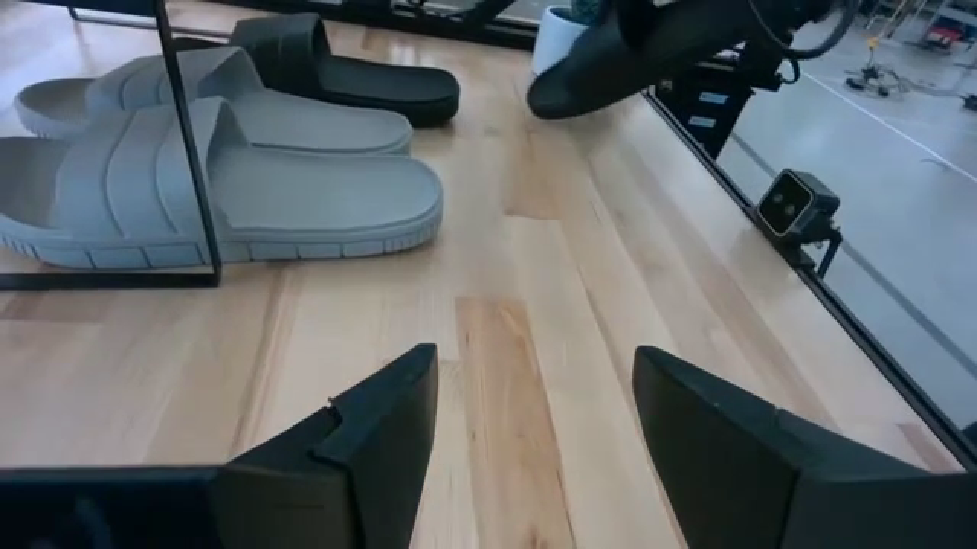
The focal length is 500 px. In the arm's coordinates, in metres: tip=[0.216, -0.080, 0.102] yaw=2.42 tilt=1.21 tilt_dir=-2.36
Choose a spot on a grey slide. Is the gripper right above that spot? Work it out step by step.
Grey slide: at (99, 212)
Going straight down, the gripper lands: below the image
Gap right in the image: about -0.195 m
Gap up in the image: about 0.136 m
Image right, in the arm's axes = (cos(yaw), sin(yaw)) = (cos(2.42), sin(2.42)) = (-0.751, 0.661)
Image up, in the arm's axes = (-sin(yaw), cos(yaw)) = (-0.661, -0.751)
Move = gap right * image right + gap up * image up = -0.195 * (-0.751, 0.661) + 0.136 * (-0.661, -0.751) = (0.057, -0.231) m
New position = tip + move = (0.216, -0.080) + (0.057, -0.231) = (0.273, -0.311) m
Distance to move = sqrt(0.057^2 + (-0.231)^2) = 0.238 m
Lined up (within 0.02 m)? 0.238 >= 0.02, so no
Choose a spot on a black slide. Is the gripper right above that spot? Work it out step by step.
Black slide: at (283, 40)
Going straight down, the gripper lands: below the image
Gap right in the image: about -0.185 m
Gap up in the image: about 0.391 m
Image right, in the arm's axes = (cos(yaw), sin(yaw)) = (cos(2.42), sin(2.42)) = (-0.751, 0.661)
Image up, in the arm's axes = (-sin(yaw), cos(yaw)) = (-0.661, -0.751)
Move = gap right * image right + gap up * image up = -0.185 * (-0.751, 0.661) + 0.391 * (-0.661, -0.751) = (-0.120, -0.416) m
New position = tip + move = (0.216, -0.080) + (-0.120, -0.416) = (0.096, -0.496) m
Distance to move = sqrt((-0.120)^2 + (-0.416)^2) = 0.433 m
Lined up (within 0.02 m)? 0.433 >= 0.02, so no
